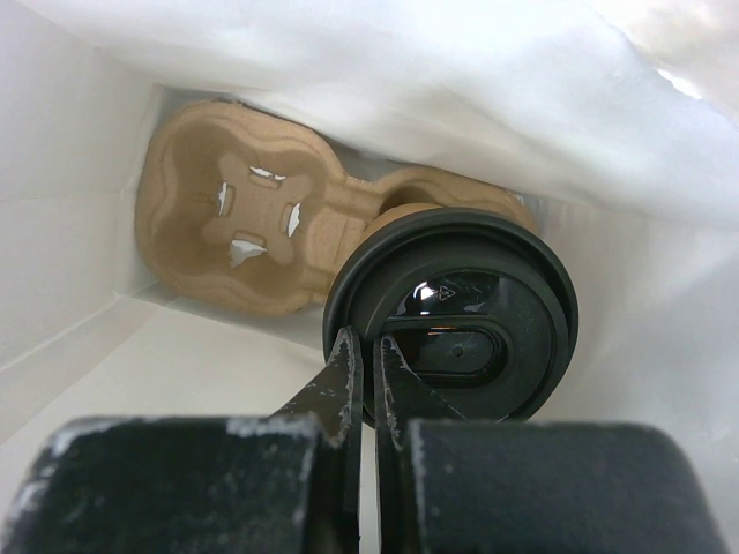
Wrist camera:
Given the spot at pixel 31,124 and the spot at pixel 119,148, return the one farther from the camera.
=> the spot at pixel 119,148
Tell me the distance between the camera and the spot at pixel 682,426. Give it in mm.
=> around 138mm
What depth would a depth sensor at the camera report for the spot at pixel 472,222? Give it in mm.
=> around 143mm
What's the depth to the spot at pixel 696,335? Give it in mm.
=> around 140mm
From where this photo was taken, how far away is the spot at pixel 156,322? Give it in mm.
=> around 230mm
